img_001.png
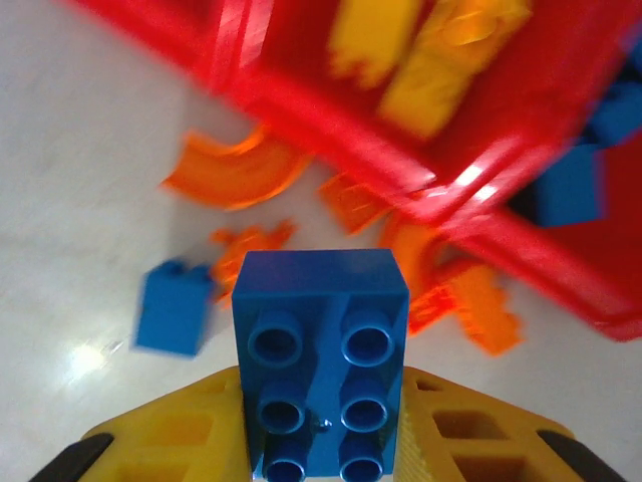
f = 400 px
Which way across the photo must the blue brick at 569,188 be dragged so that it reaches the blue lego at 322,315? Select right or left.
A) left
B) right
A)
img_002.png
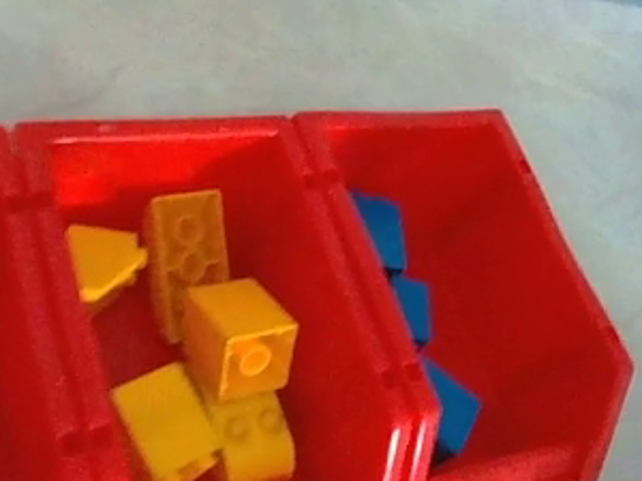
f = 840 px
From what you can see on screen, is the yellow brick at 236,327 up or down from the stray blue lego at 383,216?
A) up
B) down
B)
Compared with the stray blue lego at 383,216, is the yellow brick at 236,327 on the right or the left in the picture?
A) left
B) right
A)
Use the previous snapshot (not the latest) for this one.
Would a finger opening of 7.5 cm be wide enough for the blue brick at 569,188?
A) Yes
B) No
A)
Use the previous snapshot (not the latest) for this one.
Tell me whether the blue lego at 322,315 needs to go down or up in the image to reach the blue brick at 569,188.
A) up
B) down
A)
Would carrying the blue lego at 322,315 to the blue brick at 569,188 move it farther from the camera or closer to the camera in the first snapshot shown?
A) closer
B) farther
B)
